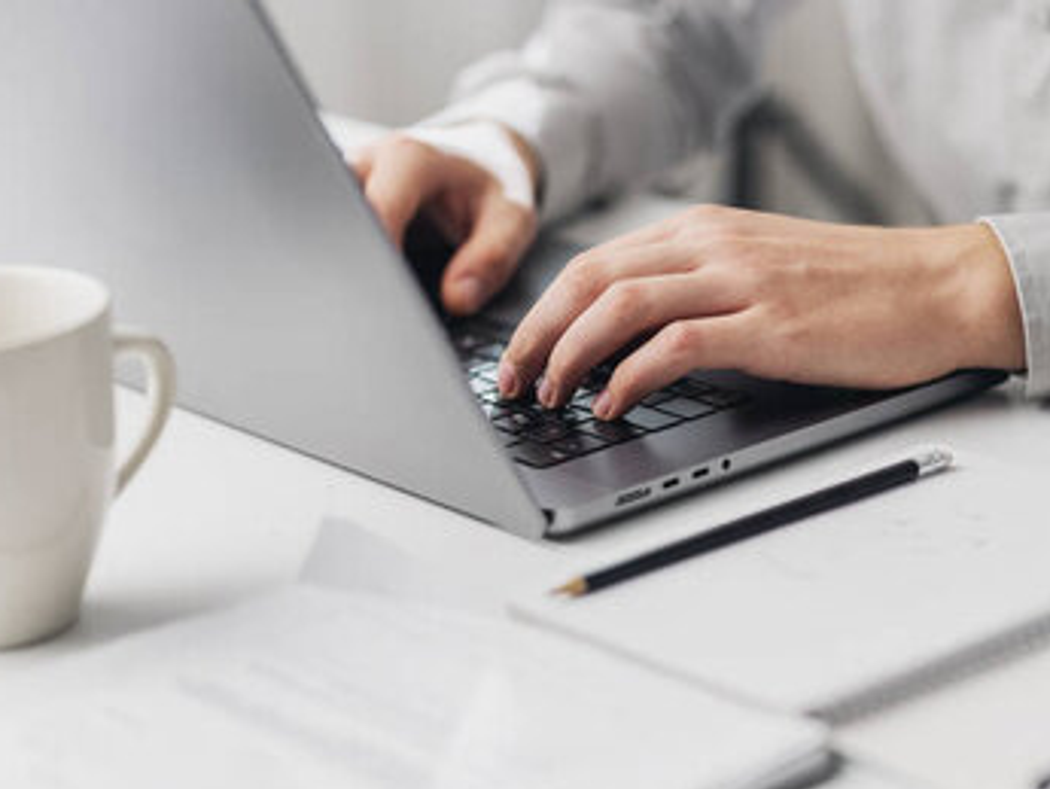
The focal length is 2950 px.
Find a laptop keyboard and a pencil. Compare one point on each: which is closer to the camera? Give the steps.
Laptop keyboard: pixel (576, 415), depth ~ 95.3 cm
Pencil: pixel (762, 522), depth ~ 85.9 cm
Depths: 85.9 < 95.3
Closer to the camera: pencil
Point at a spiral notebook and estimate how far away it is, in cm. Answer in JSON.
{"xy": [905, 589], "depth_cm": 81.2}
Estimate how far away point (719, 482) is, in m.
0.912
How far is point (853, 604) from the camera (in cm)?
80.6
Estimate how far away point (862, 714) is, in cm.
76.4
